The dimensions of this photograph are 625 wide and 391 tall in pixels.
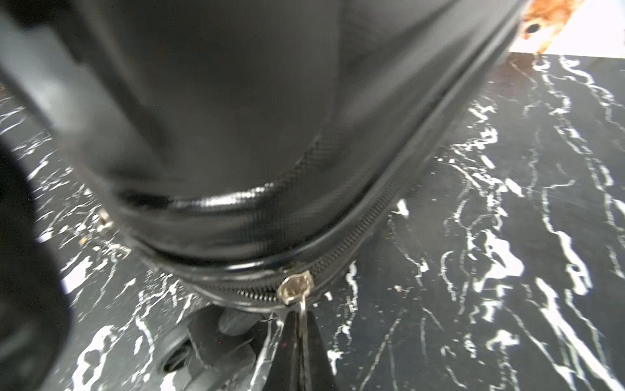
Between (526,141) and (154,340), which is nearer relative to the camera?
(154,340)

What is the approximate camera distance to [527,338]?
15.7 centimetres

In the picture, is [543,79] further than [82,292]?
Yes

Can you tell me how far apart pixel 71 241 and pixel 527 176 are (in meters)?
0.49

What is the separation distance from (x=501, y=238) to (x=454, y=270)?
2.23 inches

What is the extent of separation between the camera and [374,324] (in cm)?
16.9

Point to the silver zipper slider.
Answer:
(295,287)

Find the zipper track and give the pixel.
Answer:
[371, 216]

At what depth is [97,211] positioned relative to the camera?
25.1cm

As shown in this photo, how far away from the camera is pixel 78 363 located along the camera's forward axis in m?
0.17

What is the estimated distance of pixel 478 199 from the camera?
220 millimetres

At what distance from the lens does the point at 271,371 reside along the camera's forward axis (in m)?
0.06

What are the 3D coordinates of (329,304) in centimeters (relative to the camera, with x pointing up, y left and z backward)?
(-8.1, -2.0, -17.9)

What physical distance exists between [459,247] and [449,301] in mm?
47

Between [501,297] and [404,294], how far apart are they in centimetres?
7.4

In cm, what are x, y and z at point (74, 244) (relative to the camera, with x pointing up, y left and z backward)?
(-4.6, 24.3, -23.1)

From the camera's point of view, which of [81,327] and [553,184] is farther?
[553,184]

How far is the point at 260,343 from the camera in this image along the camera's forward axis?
0.548 ft

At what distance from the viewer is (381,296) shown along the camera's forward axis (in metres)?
0.18
